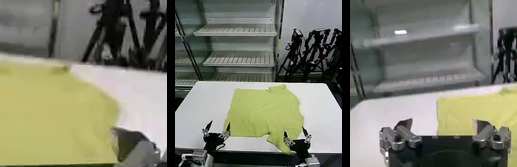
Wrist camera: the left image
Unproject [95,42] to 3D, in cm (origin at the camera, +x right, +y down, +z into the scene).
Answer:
(4.6, -16.4, 127.7)

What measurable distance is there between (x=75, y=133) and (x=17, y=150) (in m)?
0.088

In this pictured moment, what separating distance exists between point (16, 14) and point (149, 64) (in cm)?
58.9

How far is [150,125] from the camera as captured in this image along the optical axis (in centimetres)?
47.3

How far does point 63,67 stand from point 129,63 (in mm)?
777

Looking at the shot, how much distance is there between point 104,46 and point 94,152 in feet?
2.924

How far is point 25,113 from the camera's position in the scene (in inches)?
17.36

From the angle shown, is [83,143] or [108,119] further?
[108,119]

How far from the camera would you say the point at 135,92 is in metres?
0.573

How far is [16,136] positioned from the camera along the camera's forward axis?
15.14 inches

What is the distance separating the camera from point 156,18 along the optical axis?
4.344ft

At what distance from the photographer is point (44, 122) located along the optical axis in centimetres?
42.7

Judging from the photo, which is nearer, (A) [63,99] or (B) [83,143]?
(B) [83,143]

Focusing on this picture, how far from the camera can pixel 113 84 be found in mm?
588

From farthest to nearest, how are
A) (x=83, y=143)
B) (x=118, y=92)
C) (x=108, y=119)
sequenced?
(x=118, y=92) → (x=108, y=119) → (x=83, y=143)

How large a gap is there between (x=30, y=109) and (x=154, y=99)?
0.222m

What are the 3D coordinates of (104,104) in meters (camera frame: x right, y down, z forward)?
(0.031, 0.033, 0.509)

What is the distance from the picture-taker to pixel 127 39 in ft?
4.513

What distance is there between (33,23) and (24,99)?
2.880 ft

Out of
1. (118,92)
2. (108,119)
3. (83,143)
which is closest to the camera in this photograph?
(83,143)

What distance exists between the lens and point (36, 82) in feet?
1.763

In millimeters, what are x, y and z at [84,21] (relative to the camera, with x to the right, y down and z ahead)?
(1, -316, 1617)
